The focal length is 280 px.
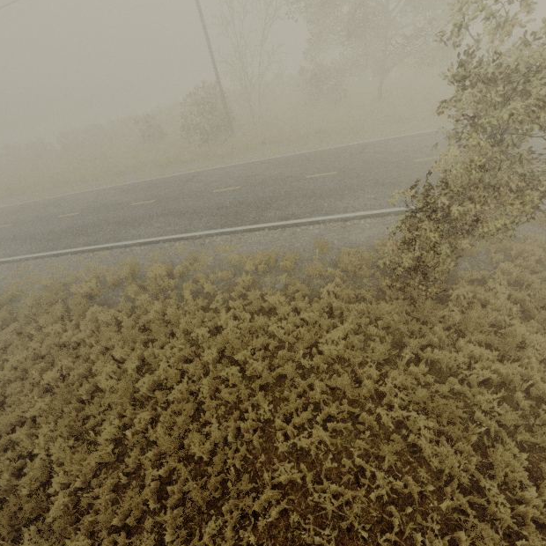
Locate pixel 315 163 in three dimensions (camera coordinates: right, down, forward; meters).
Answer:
(2.28, -5.88, 15.03)

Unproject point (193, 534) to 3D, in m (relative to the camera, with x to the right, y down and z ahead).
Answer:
(-1.51, 4.96, 5.38)

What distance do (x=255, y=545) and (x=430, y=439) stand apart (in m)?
3.76

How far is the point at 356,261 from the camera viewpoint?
9.06 m

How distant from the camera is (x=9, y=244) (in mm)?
15568

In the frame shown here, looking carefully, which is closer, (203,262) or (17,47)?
(203,262)

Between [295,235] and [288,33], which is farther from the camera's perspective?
[288,33]

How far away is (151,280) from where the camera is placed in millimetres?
10614

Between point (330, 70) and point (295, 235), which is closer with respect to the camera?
point (295, 235)

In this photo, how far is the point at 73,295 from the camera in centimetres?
1136

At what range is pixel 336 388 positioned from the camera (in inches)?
268

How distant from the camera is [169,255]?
39.3 feet

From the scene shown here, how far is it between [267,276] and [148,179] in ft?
44.9

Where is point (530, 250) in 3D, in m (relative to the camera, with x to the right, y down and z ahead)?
(7.20, -0.63, 7.92)

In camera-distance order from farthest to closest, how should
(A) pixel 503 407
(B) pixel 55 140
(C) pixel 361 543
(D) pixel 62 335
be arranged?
(B) pixel 55 140, (D) pixel 62 335, (A) pixel 503 407, (C) pixel 361 543

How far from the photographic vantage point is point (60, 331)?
378 inches

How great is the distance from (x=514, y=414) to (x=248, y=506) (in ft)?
18.0

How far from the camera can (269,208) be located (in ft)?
41.7

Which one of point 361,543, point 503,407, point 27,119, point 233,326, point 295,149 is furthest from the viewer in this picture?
point 27,119

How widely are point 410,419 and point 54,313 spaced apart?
11.8m

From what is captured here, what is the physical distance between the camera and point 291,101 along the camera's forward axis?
24873 millimetres

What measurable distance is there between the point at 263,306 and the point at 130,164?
19.4 m

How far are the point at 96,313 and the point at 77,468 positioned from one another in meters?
4.62
